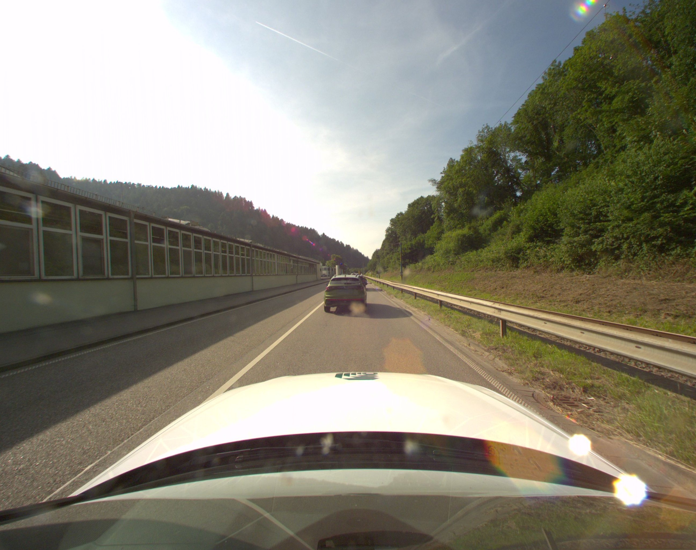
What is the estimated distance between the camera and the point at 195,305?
12.7m

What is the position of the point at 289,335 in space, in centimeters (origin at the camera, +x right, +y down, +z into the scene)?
(-160, 155, 656)

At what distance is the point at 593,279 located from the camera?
1512 centimetres

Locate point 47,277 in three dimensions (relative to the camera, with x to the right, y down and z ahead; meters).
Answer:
(-8.96, 0.10, 7.65)

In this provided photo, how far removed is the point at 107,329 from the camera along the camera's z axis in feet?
23.7

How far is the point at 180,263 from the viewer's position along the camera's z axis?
44.3ft

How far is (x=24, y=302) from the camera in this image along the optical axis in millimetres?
7145

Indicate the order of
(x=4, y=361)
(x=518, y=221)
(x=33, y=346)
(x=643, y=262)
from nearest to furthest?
(x=4, y=361) → (x=33, y=346) → (x=643, y=262) → (x=518, y=221)

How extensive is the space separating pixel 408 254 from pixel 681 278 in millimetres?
61315

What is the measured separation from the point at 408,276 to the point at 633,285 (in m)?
47.0

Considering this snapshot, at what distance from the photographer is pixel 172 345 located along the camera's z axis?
5852 millimetres

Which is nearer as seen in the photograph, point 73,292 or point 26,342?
point 26,342

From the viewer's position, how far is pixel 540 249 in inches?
847

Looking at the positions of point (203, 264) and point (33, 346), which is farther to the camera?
point (203, 264)

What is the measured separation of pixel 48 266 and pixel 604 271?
24.8 metres

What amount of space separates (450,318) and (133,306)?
12.2m

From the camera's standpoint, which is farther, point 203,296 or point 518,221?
point 518,221

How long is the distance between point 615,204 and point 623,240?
232 centimetres

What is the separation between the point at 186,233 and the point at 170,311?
5227 mm

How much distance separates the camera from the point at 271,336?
21.4 ft

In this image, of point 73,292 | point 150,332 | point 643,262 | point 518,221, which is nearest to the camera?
point 150,332

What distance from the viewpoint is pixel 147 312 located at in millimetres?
10526

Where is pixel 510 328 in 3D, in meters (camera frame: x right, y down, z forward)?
(3.79, 1.30, 6.27)
